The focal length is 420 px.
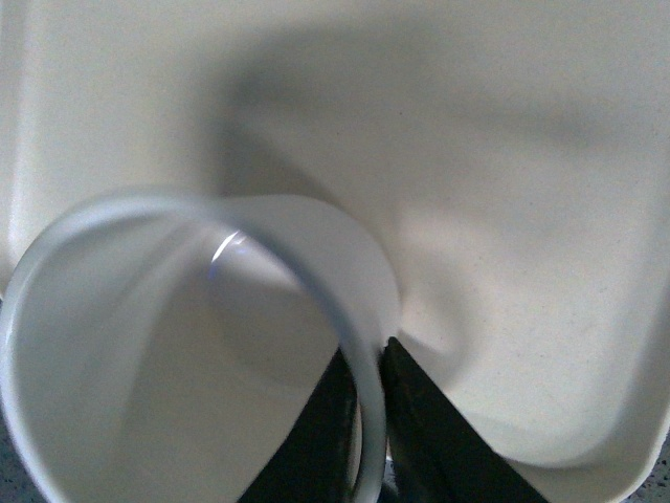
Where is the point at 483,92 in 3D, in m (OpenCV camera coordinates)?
(0.052, -0.058, 0.147)

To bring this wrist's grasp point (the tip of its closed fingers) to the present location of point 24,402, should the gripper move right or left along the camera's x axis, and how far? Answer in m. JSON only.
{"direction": "left", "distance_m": 0.078}

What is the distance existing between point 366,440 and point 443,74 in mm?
127

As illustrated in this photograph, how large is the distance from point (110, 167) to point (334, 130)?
112 mm

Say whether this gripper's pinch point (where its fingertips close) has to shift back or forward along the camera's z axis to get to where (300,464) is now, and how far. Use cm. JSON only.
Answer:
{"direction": "back", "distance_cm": 3.9}

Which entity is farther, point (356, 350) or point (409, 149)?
point (409, 149)

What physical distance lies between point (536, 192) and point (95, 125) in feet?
0.645

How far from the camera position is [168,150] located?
0.611 ft

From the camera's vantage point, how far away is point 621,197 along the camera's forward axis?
0.137 metres

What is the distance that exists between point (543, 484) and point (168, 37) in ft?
0.773

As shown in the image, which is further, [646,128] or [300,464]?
[646,128]

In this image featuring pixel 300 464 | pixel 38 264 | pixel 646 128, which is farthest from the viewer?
pixel 646 128

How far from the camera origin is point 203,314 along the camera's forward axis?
174mm

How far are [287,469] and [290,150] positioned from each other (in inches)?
5.21

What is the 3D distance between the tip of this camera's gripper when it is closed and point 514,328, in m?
0.075

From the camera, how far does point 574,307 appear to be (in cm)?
14.4

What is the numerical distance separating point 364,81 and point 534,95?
6.1cm

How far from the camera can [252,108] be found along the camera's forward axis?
0.173 m

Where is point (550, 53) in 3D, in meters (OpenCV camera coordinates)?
(0.073, -0.069, 0.140)

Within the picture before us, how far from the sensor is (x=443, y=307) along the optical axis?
6.14 inches

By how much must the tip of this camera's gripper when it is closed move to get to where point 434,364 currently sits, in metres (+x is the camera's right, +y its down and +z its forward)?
(0.030, 0.018, 0.058)

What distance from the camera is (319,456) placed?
0.063 meters

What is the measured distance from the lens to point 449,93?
15.0 cm

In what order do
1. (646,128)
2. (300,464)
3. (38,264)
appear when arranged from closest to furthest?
(300,464) → (38,264) → (646,128)

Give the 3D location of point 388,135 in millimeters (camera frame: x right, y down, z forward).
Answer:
(20, -46, 158)

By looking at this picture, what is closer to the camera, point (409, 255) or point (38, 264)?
point (38, 264)

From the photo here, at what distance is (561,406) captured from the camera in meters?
0.147
